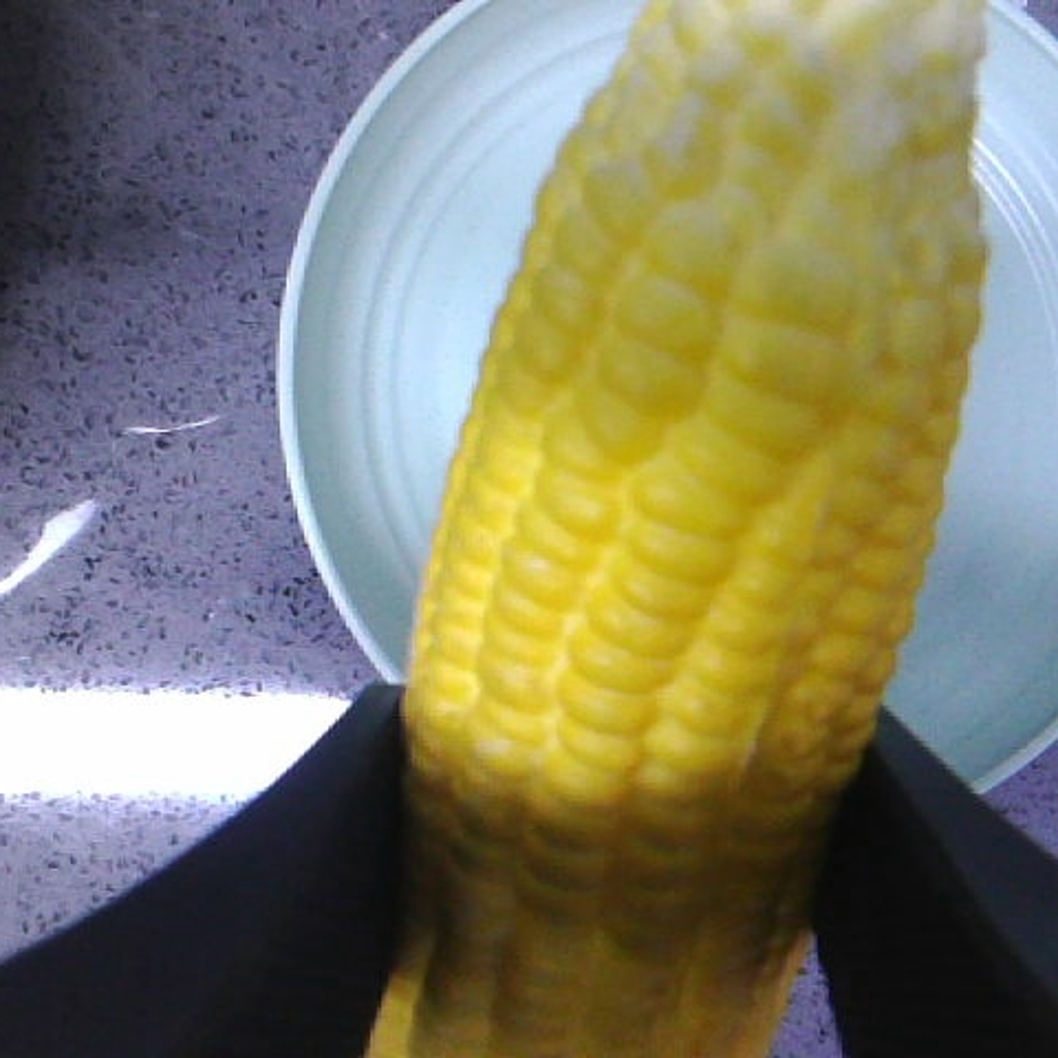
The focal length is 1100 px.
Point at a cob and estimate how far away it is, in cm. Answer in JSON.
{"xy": [688, 530], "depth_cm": 8.7}
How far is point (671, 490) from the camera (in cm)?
8.6
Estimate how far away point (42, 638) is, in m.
0.24
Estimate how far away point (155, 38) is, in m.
0.25
